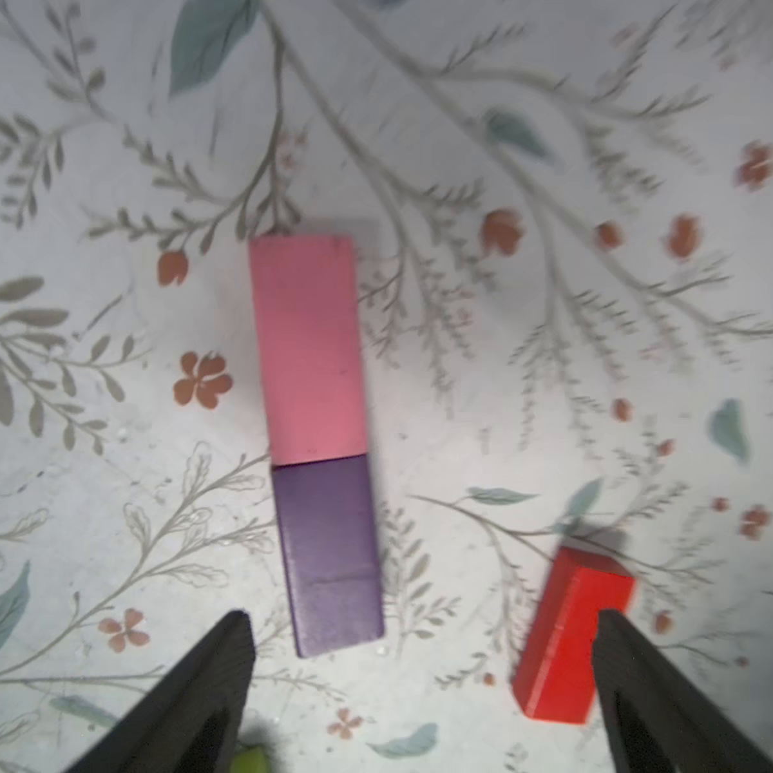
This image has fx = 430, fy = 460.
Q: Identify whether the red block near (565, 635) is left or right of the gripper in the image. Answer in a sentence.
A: The lateral correction needed for the red block near (565, 635) is to the right.
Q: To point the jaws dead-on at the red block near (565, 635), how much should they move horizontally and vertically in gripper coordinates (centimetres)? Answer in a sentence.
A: The sideways and vertical offset from the gripper's axis to the red block near (565, 635) is 5.5 cm to the right and 6.2 cm down.
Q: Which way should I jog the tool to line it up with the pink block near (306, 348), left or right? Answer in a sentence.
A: With the gripper as reference, the pink block near (306, 348) sits to the left.
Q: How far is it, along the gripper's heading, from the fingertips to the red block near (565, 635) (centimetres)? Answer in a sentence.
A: The gripper's remaining advance to be level with the red block near (565, 635) is 4.2 cm.
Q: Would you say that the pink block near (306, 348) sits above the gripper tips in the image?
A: Yes.
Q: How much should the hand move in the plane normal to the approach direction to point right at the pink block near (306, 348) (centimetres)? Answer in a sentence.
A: To line the gripper up with the pink block near (306, 348) in its own frame, it should move 3.2 cm to the left and 4.2 cm up.
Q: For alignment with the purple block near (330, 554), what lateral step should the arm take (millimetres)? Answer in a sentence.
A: To be in line with the purple block near (330, 554), the fingertips should slide 27 mm to the left.
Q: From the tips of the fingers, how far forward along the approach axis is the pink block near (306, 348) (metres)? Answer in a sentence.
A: The forward distance from the fingertips along the gripper's axis to the pink block near (306, 348) is 0.050 m.
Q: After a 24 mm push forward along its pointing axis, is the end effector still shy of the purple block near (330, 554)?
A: yes
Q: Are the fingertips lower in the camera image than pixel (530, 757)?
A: No.
